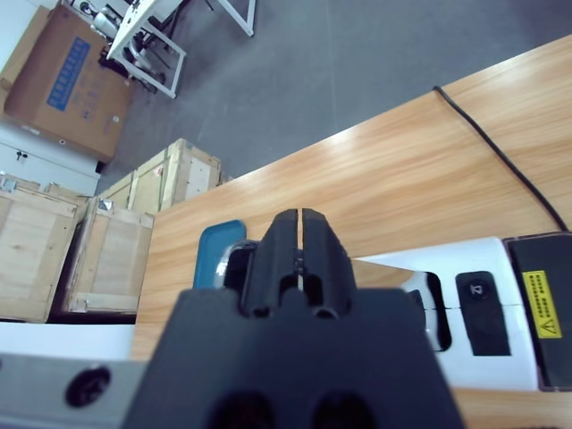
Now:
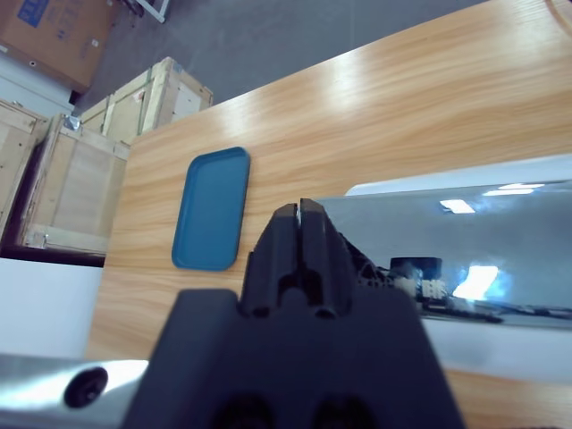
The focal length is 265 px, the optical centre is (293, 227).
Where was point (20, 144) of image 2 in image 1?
[65, 227]
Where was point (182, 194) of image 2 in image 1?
[196, 260]
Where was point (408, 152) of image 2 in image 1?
[351, 222]
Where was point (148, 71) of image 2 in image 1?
[165, 151]
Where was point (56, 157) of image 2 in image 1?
[94, 233]
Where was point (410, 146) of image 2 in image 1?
[352, 217]
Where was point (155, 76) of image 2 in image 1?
[171, 154]
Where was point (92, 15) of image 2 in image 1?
[112, 96]
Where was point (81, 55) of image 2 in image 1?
[105, 131]
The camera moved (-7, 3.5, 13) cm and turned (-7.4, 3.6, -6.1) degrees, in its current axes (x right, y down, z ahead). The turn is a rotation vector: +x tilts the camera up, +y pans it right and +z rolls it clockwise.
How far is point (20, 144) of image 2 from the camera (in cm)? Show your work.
Match in image 1: (65, 227)
Lens distortion: too large to triangulate
Estimated depth ≈ 81.7 cm
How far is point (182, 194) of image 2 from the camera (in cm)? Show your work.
Match in image 1: (196, 260)
Lens distortion: small
With the camera's turn undone = (196, 260) rotated by (7.4, -3.6, 6.1) degrees = (176, 214)
Parallax in y = 214 - 194 = 20 px
Pixels from centre = 214 - 227 = -13 px
Depth = (focal length * move down - pixels from centre * move ahead) / parallax = (265 * 3.5 - (-13) * 13) / 20 = (927.5 - (-169)) / 20 = 1096.5 / 20 = 54.8 cm
